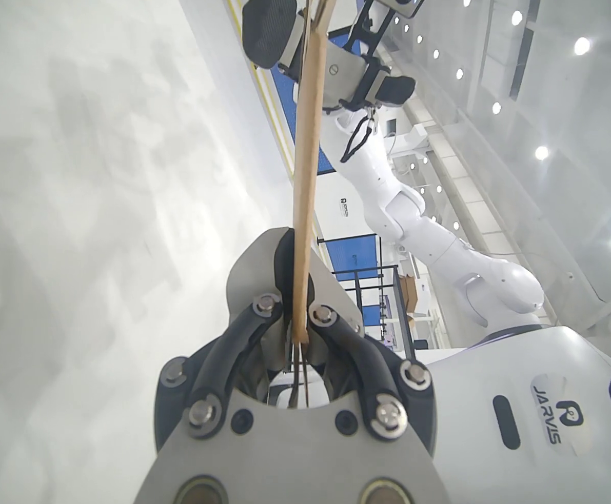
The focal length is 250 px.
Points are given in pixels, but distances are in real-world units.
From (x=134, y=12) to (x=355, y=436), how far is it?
0.431 metres

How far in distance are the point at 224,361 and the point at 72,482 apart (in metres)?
0.208

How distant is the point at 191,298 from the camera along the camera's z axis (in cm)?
31.6

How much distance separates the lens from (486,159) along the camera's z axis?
471.8cm

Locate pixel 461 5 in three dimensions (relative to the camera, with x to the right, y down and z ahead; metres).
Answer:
(2.917, -4.572, 4.176)

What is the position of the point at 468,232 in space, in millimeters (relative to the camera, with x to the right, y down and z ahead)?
(3368, -413, 5085)

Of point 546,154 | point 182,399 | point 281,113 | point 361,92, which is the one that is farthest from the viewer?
point 546,154

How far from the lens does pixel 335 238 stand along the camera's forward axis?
3.967 meters

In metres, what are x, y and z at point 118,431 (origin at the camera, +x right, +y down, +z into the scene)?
(-0.159, 0.153, 0.192)

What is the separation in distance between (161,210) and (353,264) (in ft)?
12.753

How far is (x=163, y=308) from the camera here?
0.871 feet

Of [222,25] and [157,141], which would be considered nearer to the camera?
[157,141]

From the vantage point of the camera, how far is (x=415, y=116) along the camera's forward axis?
19.492ft

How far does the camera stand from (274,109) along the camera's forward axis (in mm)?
2859

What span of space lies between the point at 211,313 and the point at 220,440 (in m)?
0.328

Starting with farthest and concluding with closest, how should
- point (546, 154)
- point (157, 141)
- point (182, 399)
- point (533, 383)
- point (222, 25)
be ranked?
point (546, 154) > point (222, 25) > point (533, 383) > point (157, 141) > point (182, 399)

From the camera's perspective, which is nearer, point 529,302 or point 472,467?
point 472,467

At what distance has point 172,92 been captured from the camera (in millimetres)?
314

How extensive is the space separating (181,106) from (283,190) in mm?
2703

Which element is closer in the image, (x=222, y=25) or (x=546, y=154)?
(x=222, y=25)

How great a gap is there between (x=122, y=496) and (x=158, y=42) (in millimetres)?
492

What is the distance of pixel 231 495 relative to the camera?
46mm

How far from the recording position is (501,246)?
15.104 ft
